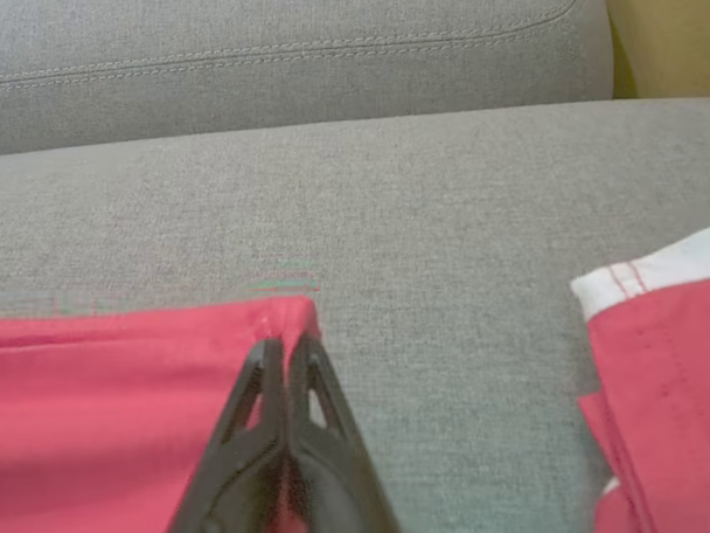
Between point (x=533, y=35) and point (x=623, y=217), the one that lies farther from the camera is point (x=533, y=35).
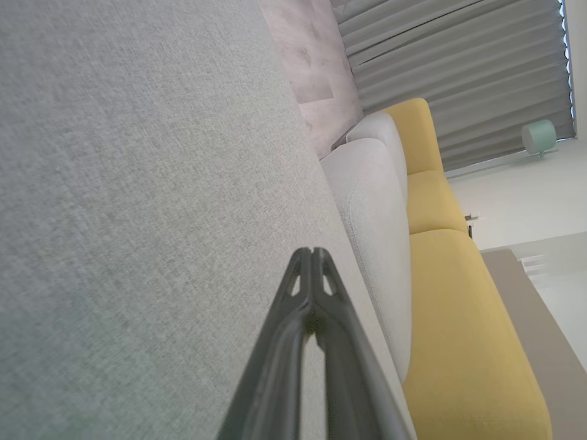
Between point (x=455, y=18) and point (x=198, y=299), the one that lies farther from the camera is point (x=455, y=18).
